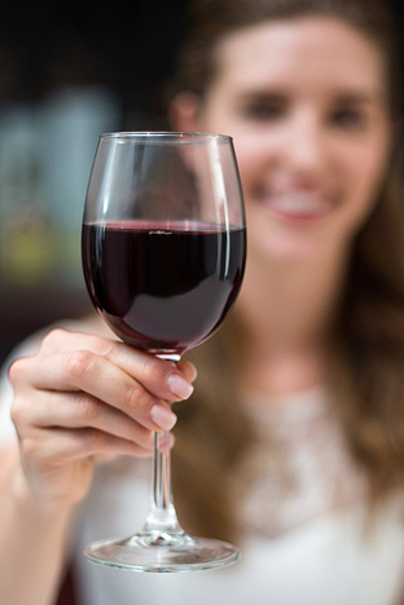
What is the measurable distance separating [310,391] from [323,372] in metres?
0.04

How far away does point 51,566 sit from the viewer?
925 millimetres

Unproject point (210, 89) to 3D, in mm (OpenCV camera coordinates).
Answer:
(12, -290, 1365)

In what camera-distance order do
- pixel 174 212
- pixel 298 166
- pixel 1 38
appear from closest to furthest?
pixel 174 212 → pixel 298 166 → pixel 1 38

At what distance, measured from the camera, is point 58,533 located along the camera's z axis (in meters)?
0.89

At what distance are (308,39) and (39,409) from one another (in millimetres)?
776

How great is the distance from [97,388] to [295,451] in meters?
0.75

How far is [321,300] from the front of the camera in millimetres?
1460

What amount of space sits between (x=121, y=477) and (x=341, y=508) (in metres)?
0.30

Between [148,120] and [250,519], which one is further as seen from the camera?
[148,120]

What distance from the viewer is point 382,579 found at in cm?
130

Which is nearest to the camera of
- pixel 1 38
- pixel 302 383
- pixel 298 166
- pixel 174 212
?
pixel 174 212

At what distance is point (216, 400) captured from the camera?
135cm

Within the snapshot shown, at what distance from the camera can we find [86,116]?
228cm

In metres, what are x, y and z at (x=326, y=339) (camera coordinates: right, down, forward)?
(0.19, 0.06, 1.49)

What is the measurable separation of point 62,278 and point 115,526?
102 cm

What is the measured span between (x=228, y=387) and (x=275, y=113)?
378 millimetres

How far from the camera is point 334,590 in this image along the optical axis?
1284mm

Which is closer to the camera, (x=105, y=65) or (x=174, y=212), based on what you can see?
(x=174, y=212)

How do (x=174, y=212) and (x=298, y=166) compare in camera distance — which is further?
(x=298, y=166)

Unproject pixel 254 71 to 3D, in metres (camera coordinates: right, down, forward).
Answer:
(0.07, -0.30, 1.28)

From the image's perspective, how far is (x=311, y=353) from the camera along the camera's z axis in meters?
1.47

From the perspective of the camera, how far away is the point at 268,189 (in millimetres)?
1256
